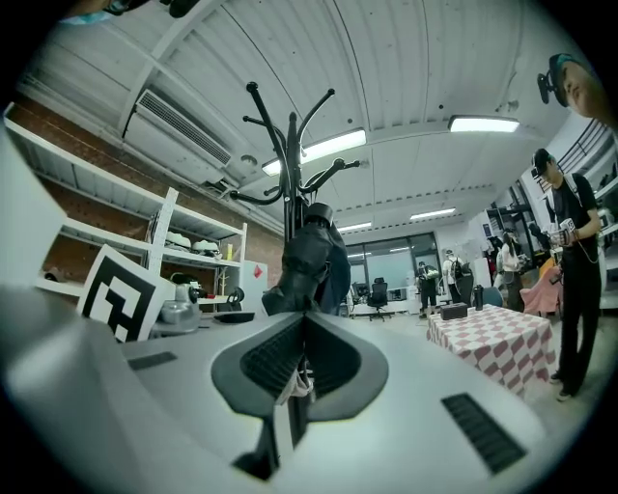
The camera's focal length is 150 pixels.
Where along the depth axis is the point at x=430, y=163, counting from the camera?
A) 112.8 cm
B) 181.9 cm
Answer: B)
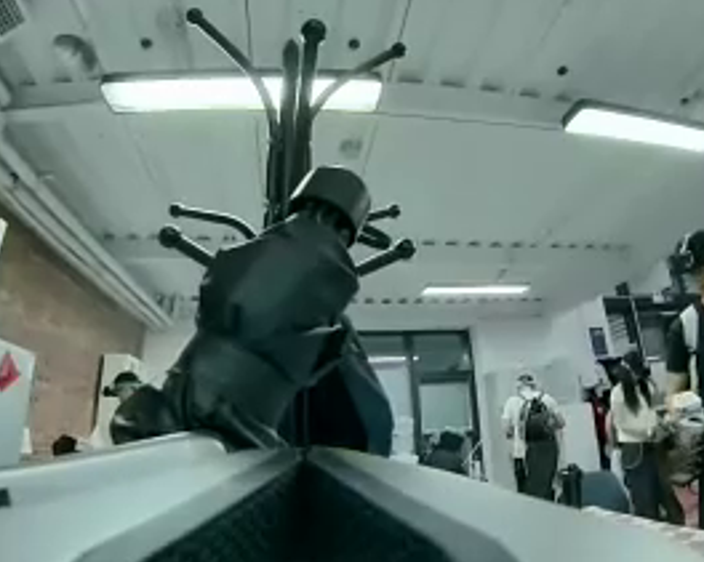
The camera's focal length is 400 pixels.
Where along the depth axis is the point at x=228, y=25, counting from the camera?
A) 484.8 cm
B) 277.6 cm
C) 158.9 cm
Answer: C)
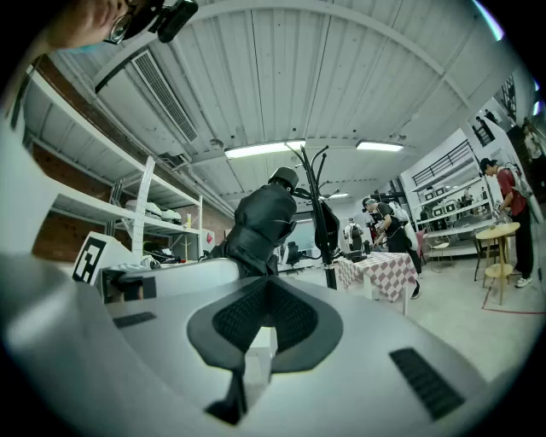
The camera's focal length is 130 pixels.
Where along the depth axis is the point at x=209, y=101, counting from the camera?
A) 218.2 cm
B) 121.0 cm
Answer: B)
